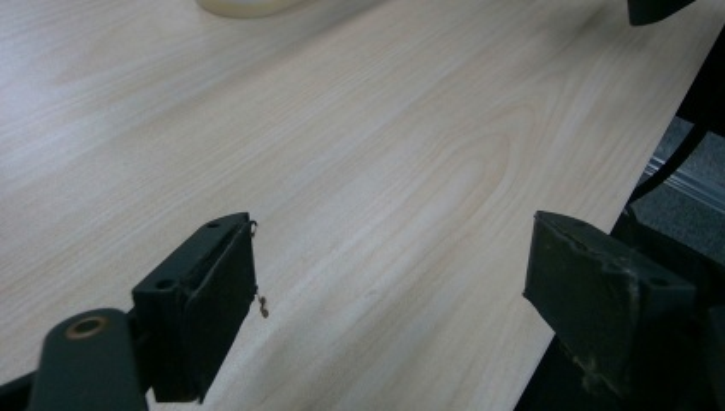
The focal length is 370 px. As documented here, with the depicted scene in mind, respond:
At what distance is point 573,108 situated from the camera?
0.205 meters

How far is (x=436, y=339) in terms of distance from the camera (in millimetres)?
127

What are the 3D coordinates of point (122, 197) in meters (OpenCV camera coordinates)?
(-0.096, -0.003, 0.148)

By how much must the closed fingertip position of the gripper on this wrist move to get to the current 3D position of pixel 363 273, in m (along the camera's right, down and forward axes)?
(-0.009, 0.018, 0.025)

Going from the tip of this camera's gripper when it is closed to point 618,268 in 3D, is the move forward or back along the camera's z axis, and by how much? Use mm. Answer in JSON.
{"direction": "back", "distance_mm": 48}

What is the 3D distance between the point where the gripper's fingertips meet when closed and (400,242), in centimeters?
3.5

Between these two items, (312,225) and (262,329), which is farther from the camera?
(312,225)

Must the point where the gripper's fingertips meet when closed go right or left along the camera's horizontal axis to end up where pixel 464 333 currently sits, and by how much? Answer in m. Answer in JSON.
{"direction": "right", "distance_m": 0.026}

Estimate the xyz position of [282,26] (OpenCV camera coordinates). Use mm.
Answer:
(-49, -109, 225)

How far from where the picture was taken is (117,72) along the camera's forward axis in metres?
0.189

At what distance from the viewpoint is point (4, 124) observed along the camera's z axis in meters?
0.163

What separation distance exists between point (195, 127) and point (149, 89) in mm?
37

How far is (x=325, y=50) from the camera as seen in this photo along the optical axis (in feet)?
0.706

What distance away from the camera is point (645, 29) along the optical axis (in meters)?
0.264

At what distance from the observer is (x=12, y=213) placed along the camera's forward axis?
0.458 feet

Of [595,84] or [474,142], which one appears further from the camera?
[595,84]

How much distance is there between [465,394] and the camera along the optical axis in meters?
0.118

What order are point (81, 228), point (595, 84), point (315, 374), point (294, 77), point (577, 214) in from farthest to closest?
1. point (595, 84)
2. point (294, 77)
3. point (577, 214)
4. point (81, 228)
5. point (315, 374)

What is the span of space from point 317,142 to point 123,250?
0.089 metres

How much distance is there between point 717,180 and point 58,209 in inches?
56.50

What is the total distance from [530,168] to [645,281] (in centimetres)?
12.4

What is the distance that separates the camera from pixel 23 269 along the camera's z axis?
128 mm

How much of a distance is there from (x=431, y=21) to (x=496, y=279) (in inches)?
7.15

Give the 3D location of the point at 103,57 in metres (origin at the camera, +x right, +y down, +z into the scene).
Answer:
(-0.137, -0.078, 0.194)

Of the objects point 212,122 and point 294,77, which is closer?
point 212,122

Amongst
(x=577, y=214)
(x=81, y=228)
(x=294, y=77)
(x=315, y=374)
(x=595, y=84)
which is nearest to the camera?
(x=315, y=374)

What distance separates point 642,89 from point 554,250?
20.4 centimetres
